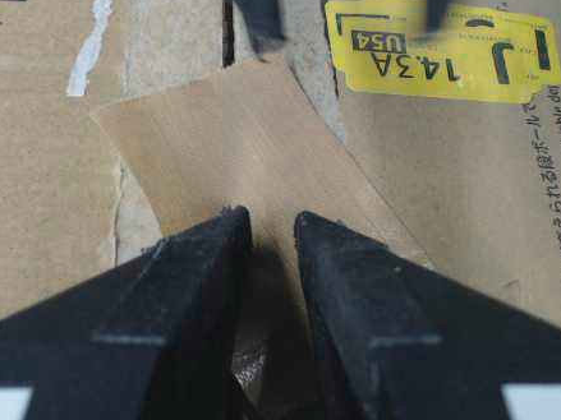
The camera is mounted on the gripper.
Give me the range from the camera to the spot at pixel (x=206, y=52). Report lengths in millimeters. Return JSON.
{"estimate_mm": 200}

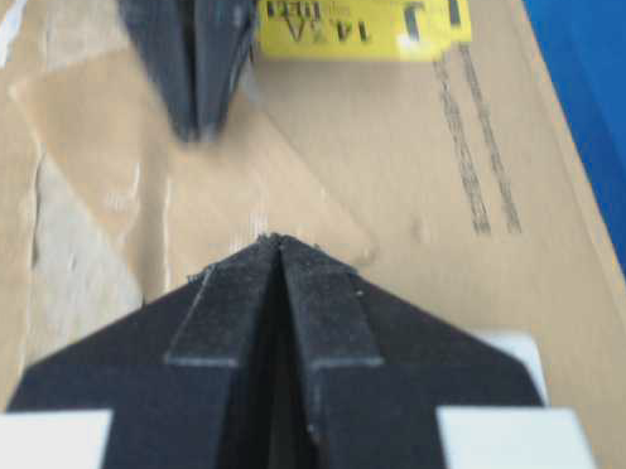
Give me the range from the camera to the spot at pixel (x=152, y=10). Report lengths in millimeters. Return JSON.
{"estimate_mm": 156}

